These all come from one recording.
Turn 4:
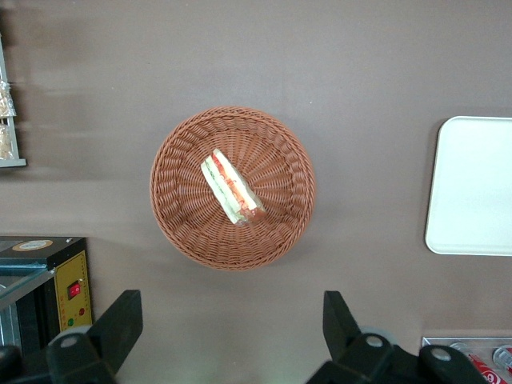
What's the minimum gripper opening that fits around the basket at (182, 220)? approx. 29.1 centimeters
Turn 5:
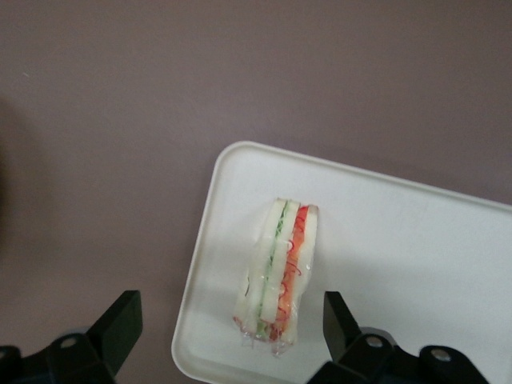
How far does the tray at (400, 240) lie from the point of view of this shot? approx. 33.4 centimeters
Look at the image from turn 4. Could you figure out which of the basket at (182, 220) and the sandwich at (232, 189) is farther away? the basket
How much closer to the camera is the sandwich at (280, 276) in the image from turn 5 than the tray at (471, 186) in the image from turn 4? 32.6 centimeters
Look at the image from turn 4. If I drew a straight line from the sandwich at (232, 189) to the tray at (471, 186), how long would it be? approx. 45.8 centimeters
